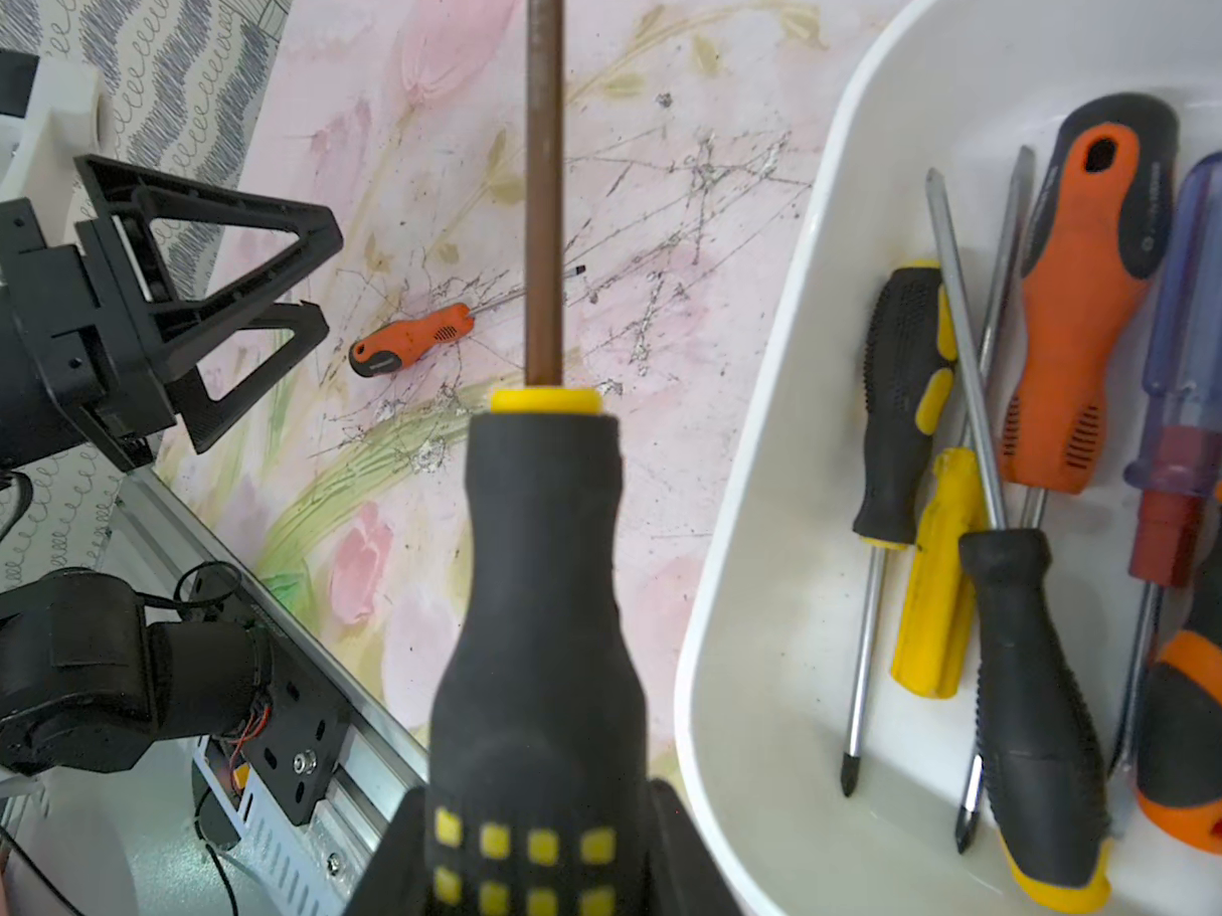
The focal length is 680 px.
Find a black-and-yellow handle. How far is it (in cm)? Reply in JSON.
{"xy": [535, 843], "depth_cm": 6.3}
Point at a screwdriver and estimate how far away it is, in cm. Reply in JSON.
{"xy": [1219, 730], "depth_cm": 15.2}
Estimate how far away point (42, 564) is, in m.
0.612
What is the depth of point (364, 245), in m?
0.457
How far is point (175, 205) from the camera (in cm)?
22.6
